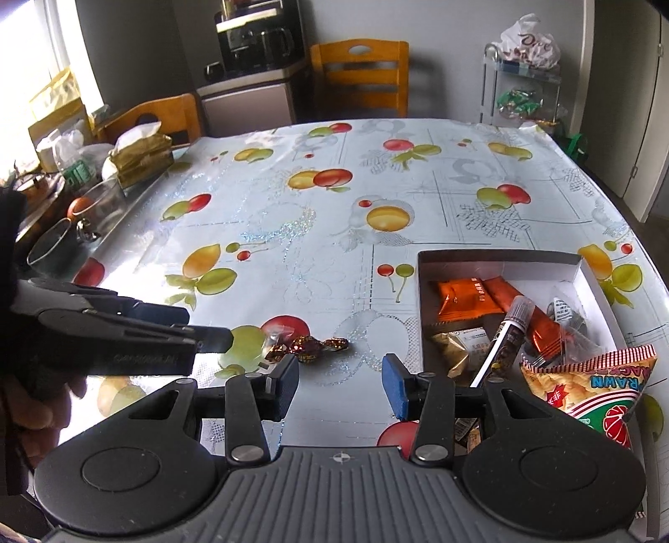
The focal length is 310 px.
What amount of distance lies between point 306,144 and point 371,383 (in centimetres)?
49.5

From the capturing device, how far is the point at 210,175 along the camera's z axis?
21.23 inches

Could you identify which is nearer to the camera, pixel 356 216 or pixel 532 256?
pixel 532 256

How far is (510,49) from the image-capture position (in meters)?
0.835

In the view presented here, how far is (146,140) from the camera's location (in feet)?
1.768

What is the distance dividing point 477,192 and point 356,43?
44.50 inches

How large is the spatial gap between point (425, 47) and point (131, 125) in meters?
1.239

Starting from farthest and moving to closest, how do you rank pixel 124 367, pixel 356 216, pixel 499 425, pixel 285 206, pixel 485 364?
pixel 285 206 → pixel 356 216 → pixel 485 364 → pixel 124 367 → pixel 499 425

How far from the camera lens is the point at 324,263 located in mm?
347

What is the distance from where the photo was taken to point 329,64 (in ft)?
3.827

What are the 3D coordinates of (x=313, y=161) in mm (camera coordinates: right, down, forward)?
(-49, -222, 517)

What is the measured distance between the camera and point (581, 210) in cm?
35.6

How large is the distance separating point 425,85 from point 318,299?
4.542 ft

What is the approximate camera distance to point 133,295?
0.349 metres

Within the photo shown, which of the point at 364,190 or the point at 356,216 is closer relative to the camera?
the point at 356,216

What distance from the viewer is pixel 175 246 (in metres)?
0.404

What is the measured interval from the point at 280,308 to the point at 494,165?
42.5 centimetres

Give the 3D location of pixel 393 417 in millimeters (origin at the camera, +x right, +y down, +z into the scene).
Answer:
(41, 102, 227)

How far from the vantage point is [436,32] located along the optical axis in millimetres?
998

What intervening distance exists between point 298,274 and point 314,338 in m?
0.093

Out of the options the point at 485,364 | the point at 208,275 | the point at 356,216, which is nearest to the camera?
the point at 485,364

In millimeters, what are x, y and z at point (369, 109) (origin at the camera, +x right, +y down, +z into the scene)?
(131, -811, 1255)
